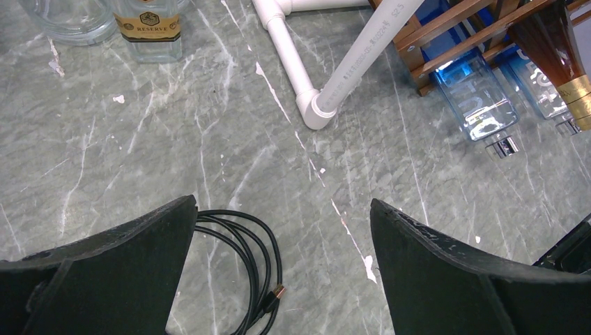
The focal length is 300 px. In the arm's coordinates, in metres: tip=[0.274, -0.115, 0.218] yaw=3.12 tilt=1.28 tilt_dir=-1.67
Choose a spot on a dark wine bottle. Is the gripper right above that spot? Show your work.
Dark wine bottle: pixel (542, 34)
Spot straight below the gripper: (243, 250)
Offset right in the picture ≈ 0.327 m
Offset up in the picture ≈ 0.250 m
Picture right, in the arm's axes = (cos(yaw), sin(yaw)) = (cos(3.12), sin(3.12)) = (-1.000, 0.022)
Picture up, in the arm's axes = (-sin(yaw), cos(yaw)) = (-0.022, -1.000)
Move = offset right × picture right + offset up × picture up = 0.327 × (-1.000, 0.022) + 0.250 × (-0.022, -1.000) = (-0.333, -0.243) m
Goal = tip + move = (0.274, -0.115) + (-0.333, -0.243) = (-0.059, -0.358) m
Length of the move = √((-0.333)² + (-0.243)²) = 0.412 m
Lined up (within 0.02 m)? 0.412 ≥ 0.02, so no
